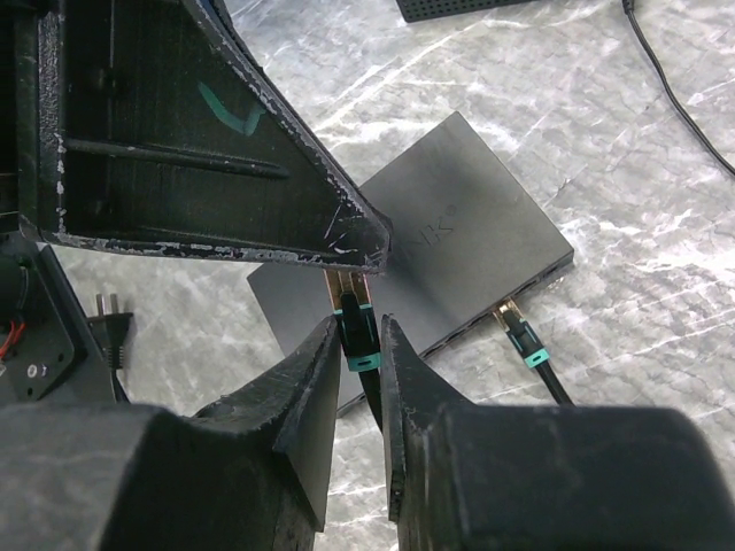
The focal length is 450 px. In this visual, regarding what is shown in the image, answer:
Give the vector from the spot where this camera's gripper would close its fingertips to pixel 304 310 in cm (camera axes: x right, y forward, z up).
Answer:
(-3.6, 11.0, -0.3)

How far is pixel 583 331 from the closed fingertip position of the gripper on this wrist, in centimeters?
13.5

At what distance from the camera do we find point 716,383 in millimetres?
203

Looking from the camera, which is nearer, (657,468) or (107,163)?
(657,468)

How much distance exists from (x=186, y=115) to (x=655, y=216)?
219mm

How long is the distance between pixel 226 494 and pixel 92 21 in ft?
0.341

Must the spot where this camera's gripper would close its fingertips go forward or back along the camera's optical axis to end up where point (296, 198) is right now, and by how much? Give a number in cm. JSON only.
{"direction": "back", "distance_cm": 3.1}

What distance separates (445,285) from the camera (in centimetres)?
23.1

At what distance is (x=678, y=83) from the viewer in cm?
23.2

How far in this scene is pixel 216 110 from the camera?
11.1cm

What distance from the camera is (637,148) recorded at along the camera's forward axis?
23.3 cm

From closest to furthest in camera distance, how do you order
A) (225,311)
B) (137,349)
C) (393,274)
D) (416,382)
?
(416,382) → (393,274) → (225,311) → (137,349)

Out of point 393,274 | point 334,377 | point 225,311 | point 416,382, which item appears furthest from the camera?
point 225,311

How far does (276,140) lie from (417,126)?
0.184 meters

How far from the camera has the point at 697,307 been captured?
0.692 feet

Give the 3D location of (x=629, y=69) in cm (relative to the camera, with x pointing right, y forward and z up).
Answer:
(13.7, 24.2, 11.0)

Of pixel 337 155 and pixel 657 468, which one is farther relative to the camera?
pixel 337 155

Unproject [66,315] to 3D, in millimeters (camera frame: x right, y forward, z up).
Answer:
(-251, 361, -34)

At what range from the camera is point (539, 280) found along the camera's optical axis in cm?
22.8

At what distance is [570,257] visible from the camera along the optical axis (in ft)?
0.716

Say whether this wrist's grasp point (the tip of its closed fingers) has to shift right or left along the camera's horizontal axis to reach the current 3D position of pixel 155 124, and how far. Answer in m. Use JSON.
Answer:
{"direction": "left", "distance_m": 0.049}

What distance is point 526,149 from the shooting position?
0.254 metres

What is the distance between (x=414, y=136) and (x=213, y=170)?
7.47 inches

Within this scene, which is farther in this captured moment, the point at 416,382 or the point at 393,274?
the point at 393,274

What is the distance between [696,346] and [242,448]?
9.01 inches

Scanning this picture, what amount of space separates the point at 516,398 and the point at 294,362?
0.537ft

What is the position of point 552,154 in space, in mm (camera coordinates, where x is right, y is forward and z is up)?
(97, 248, 65)
